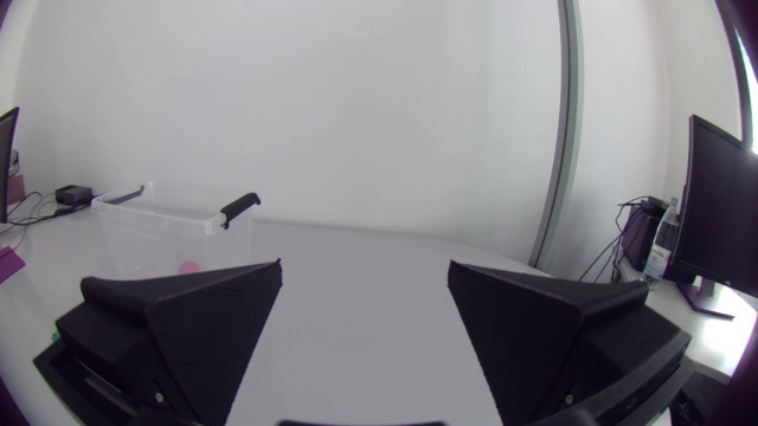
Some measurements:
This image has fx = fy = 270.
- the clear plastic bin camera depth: 27.5 cm.
